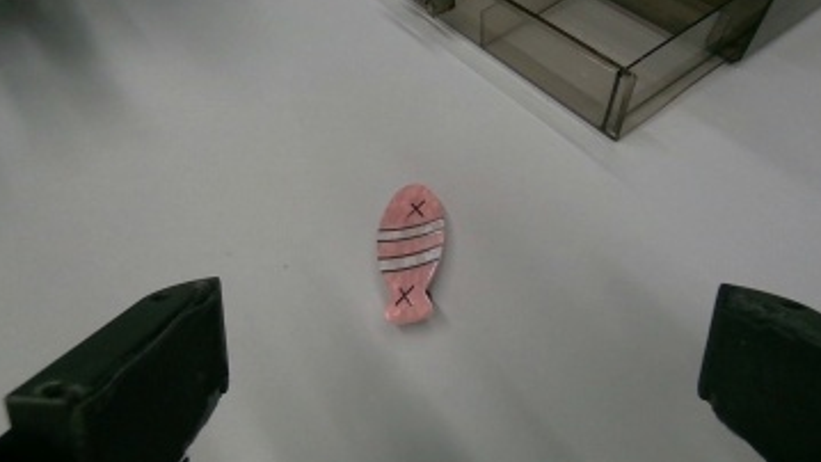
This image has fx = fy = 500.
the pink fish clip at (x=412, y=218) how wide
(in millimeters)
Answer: 21 millimeters
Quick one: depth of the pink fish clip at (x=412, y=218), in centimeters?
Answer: 17.4 centimeters
